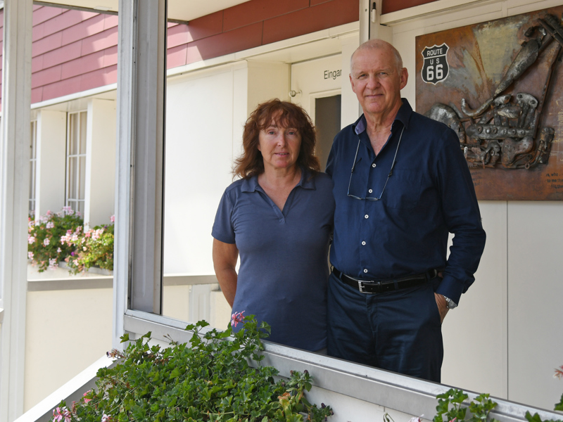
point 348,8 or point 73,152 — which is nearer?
point 348,8

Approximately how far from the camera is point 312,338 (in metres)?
1.89

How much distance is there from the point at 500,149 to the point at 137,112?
1.73 m

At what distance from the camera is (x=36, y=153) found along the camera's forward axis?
24.1ft

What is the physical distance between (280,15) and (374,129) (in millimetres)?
2547

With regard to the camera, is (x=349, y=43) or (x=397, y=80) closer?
(x=397, y=80)

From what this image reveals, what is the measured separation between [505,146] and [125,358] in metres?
1.99

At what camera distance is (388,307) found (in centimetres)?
176

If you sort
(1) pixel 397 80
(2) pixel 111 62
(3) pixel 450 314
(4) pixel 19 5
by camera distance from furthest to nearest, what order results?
(2) pixel 111 62 → (4) pixel 19 5 → (3) pixel 450 314 → (1) pixel 397 80

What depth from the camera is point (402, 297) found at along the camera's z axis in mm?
1755

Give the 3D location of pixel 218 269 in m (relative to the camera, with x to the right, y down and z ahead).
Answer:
(-0.23, 0.21, 2.12)

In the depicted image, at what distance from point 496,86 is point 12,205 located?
293 cm

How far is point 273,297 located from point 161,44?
1068 mm

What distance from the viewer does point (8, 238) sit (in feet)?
12.2

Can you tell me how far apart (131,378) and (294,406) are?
55cm

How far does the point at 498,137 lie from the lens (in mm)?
2879

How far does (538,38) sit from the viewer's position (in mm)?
2746

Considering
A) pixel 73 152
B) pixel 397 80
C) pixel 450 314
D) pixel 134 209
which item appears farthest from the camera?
pixel 73 152

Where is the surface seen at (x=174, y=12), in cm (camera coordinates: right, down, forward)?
(-87, -162, 475)

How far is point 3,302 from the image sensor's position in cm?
380

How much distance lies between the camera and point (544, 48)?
2.73 metres

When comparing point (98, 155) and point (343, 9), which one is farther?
point (98, 155)

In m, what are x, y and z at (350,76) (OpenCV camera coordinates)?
(0.22, -0.44, 1.91)
